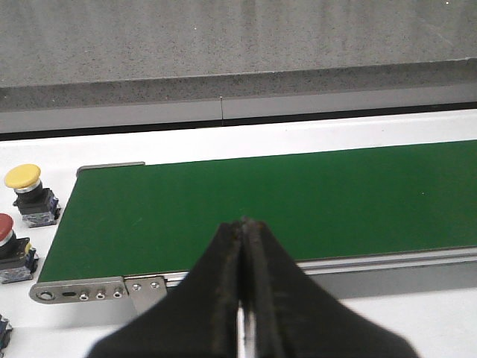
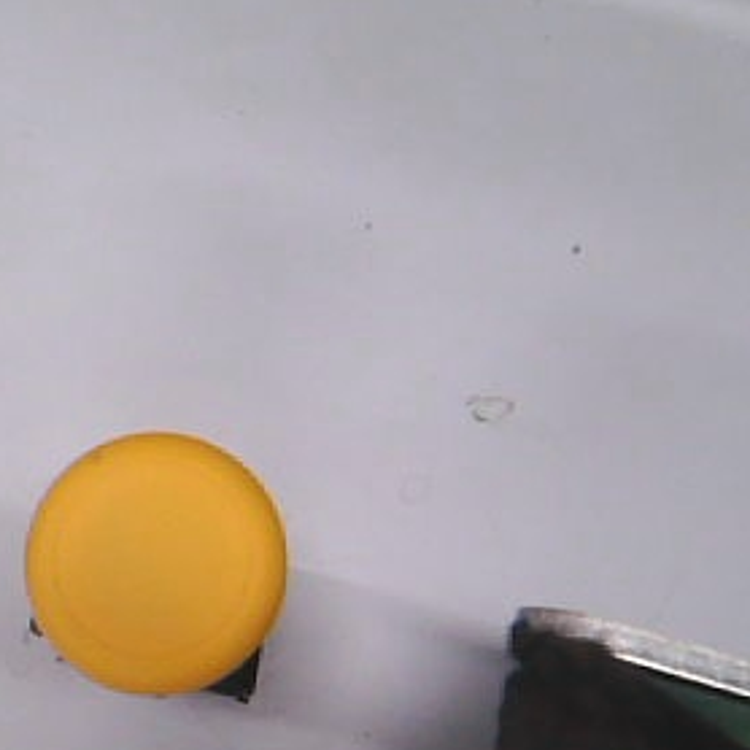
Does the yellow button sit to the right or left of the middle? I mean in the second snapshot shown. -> left
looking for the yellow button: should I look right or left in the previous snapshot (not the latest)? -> left
